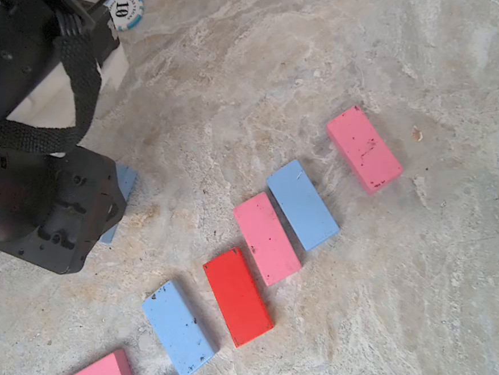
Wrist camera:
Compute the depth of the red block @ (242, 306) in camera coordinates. 27.5 cm
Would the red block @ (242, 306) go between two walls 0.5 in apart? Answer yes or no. no
